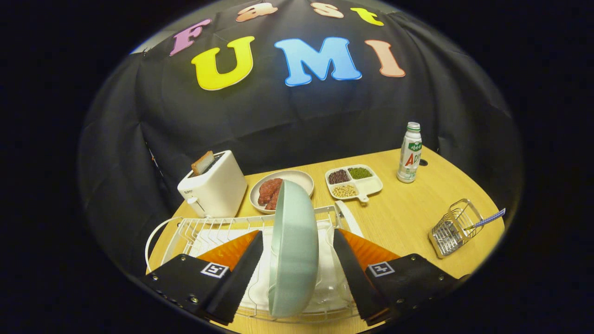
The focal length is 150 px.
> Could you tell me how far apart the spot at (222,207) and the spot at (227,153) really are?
That's roughly 18.9 cm.
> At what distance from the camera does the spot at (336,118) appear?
Roughly 62.8 cm from the viewpoint.
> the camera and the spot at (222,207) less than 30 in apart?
yes
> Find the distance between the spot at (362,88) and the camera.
Roughly 56.1 cm.
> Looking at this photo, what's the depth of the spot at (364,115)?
62.5 cm from the camera.
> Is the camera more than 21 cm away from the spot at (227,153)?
yes
